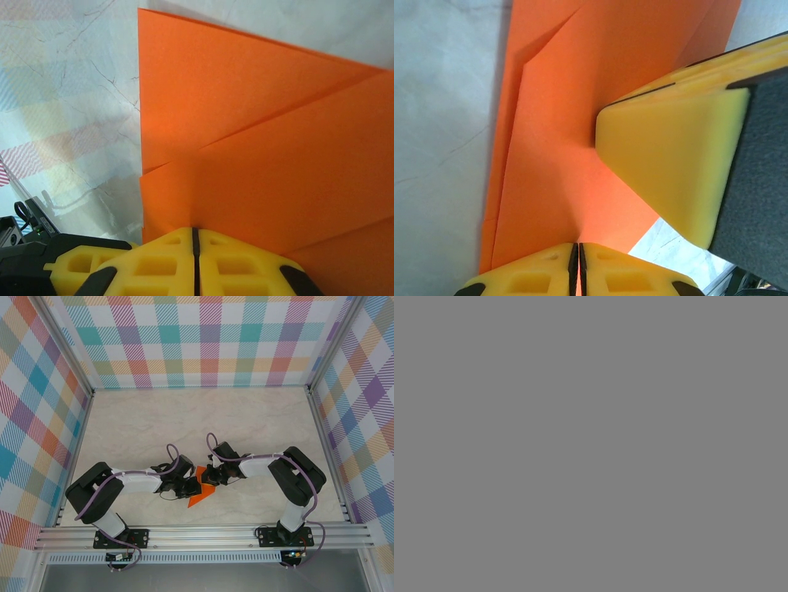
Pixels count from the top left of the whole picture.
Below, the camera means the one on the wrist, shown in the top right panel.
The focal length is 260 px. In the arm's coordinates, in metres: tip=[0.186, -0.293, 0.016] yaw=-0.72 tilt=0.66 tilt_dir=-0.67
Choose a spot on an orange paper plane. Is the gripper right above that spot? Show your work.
Orange paper plane: at (559, 131)
Going straight down, the gripper lands at: (573, 251)
Gap right in the picture ≈ -0.005 m
Gap up in the picture ≈ 0.047 m
Picture right, in the arm's axes = (cos(yaw), sin(yaw)) = (cos(-0.72), sin(-0.72)) = (0.752, -0.659)
Picture up, in the arm's axes = (-sin(yaw), cos(yaw)) = (0.659, 0.752)
Move = gap right · picture right + gap up · picture up = -0.005 · (0.752, -0.659) + 0.047 · (0.659, 0.752) = (0.027, 0.039) m
New position = tip + move = (0.186, -0.293) + (0.027, 0.039) = (0.213, -0.254) m
Length of the move = √(0.027² + 0.039²) = 0.047 m
Lined up (within 0.02 m)? 0.047 ≥ 0.02, so no
